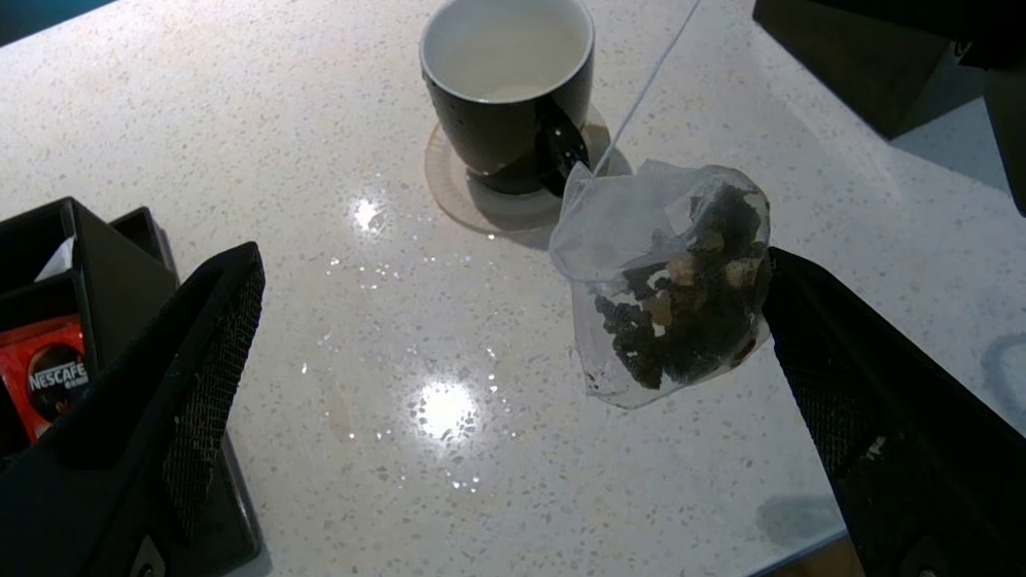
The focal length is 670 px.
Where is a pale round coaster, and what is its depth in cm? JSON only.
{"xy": [490, 211], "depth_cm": 41.2}
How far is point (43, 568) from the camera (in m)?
0.07
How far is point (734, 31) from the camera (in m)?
0.45
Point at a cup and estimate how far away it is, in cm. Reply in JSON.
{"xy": [508, 36], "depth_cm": 36.6}
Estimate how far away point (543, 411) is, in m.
0.35
